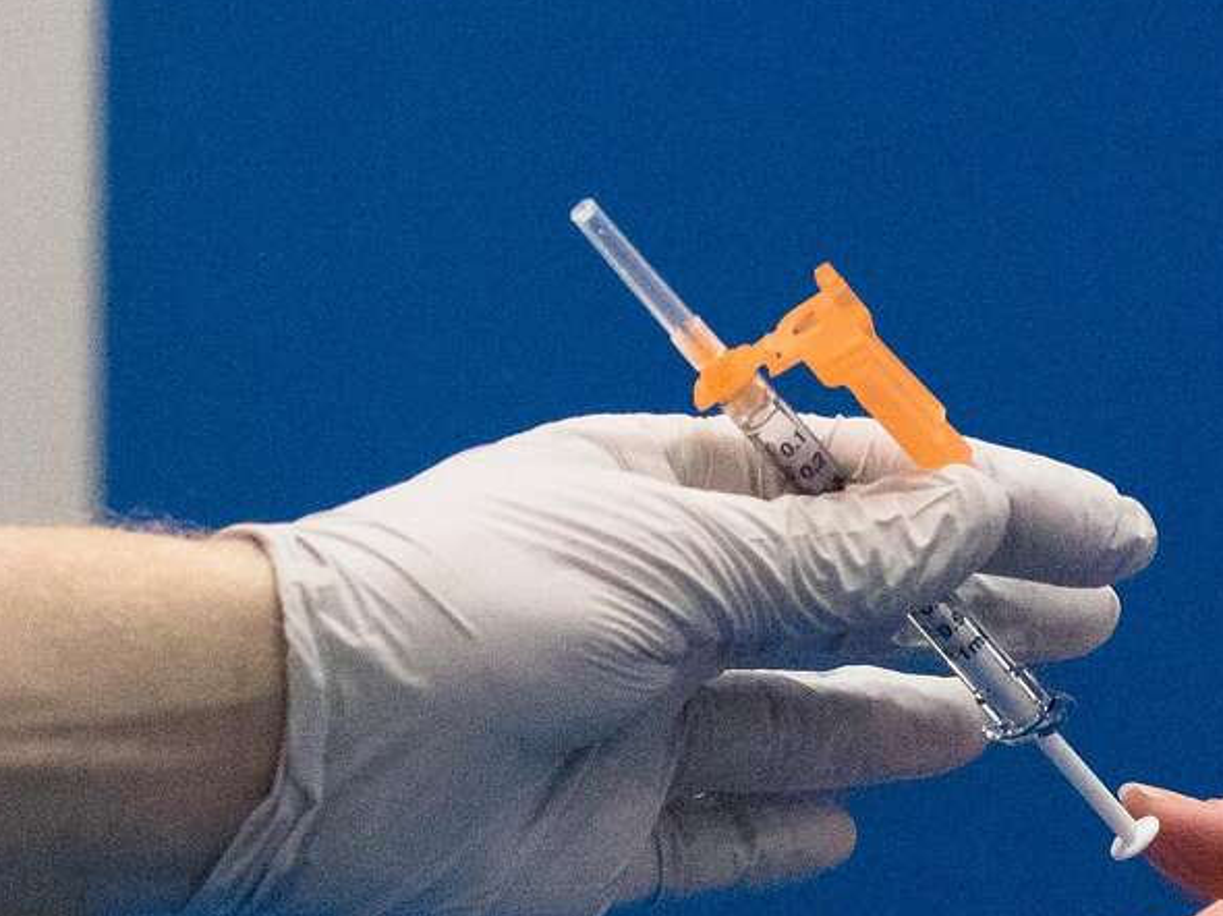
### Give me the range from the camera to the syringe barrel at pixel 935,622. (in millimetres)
662 mm

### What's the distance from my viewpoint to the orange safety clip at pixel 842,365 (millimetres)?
627 mm

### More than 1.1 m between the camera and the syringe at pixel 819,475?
nope

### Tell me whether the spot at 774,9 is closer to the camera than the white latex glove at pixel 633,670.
nope

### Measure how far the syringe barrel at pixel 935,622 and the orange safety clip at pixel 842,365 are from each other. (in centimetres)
5.8 cm

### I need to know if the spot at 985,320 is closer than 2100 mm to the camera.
yep

